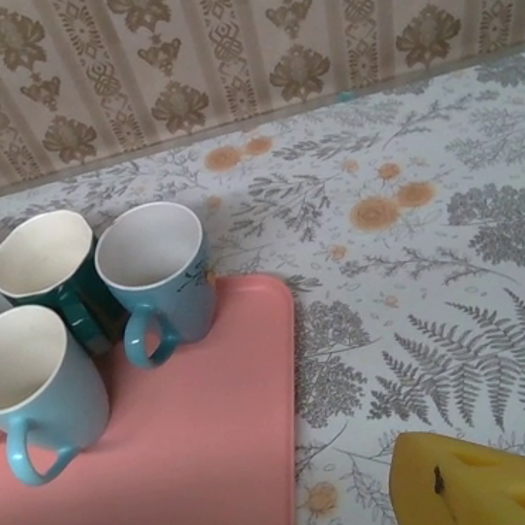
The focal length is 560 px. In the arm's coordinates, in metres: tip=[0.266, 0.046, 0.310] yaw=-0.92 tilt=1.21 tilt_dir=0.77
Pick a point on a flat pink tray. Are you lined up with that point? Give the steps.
Flat pink tray: pixel (223, 450)
Going straight down, the gripper lands: below the image
Error right in the image ≈ -0.064 m
Error up in the image ≈ 0.128 m
Image right, in the arm's axes = (cos(yaw), sin(yaw)) = (cos(-0.92), sin(-0.92)) = (0.606, -0.796)
Image up, in the arm's axes = (-sin(yaw), cos(yaw)) = (0.796, 0.606)
Move = error right × image right + error up × image up = -0.064 × (0.606, -0.796) + 0.128 × (0.796, 0.606) = (0.063, 0.129) m
Goal = tip + move = (0.266, 0.046) + (0.063, 0.129) = (0.329, 0.175) m
Distance to move = √(0.063² + 0.129²) = 0.144 m
Lined up (within 0.02 m)? 0.144 ≥ 0.02, so no
